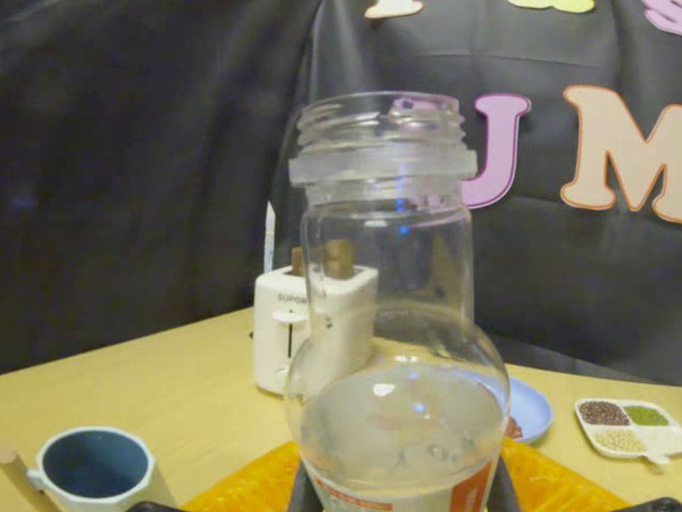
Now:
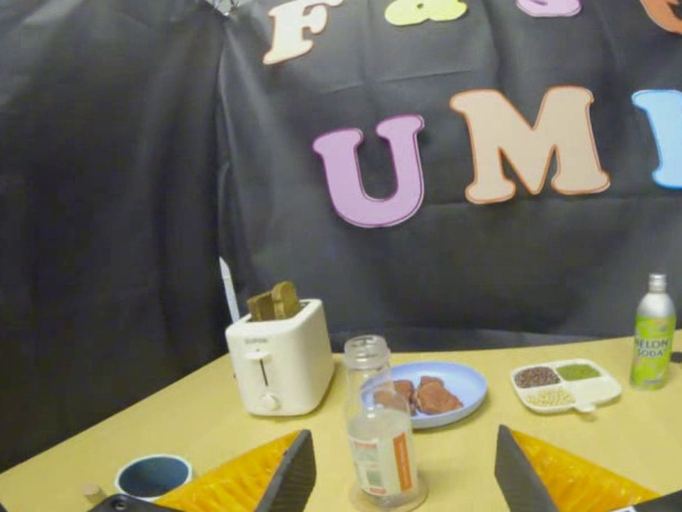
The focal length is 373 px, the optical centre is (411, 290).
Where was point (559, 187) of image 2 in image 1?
[659, 210]
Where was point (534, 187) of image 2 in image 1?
[635, 203]
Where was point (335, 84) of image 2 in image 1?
[440, 49]
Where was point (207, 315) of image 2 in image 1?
[236, 261]
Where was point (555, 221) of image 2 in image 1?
[644, 246]
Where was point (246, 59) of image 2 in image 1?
[346, 10]
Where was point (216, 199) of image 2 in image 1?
[281, 142]
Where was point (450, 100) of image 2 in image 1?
[565, 90]
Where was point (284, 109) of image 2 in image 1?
[377, 64]
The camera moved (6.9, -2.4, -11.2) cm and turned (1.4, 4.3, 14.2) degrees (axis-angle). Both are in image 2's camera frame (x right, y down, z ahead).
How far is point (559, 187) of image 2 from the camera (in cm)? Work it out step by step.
In image 1: (659, 210)
Lens distortion: too large to triangulate
Estimated depth: about 83.2 cm
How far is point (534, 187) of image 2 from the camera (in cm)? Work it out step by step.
In image 1: (635, 203)
Lens distortion: too large to triangulate
Estimated depth: about 84.9 cm
